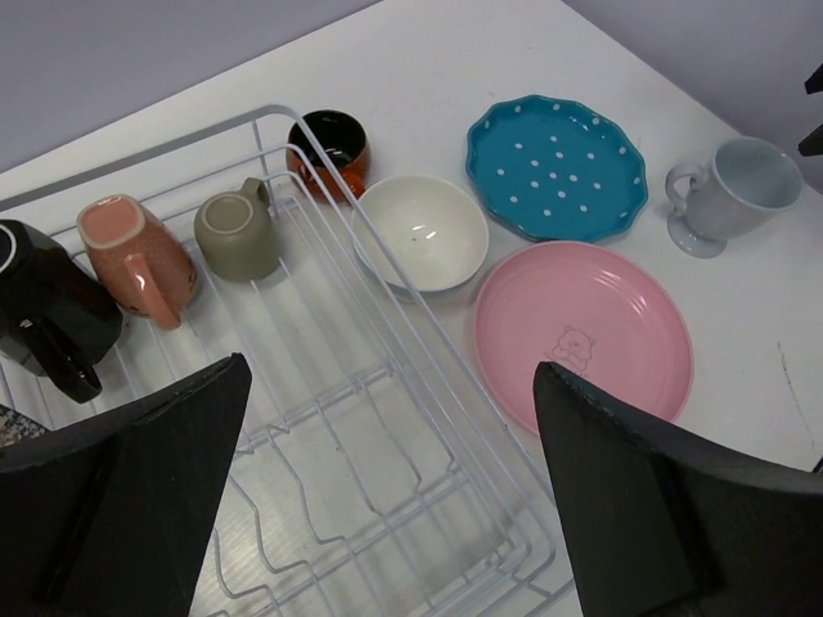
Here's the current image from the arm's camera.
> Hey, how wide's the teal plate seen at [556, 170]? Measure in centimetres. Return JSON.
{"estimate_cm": 19}
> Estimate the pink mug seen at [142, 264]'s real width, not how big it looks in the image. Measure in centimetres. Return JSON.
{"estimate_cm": 6}
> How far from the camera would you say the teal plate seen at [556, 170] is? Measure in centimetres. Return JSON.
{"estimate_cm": 54}
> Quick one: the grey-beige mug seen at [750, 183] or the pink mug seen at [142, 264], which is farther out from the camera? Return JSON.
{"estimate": "grey-beige mug"}
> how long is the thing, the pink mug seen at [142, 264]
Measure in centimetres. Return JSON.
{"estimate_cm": 10}
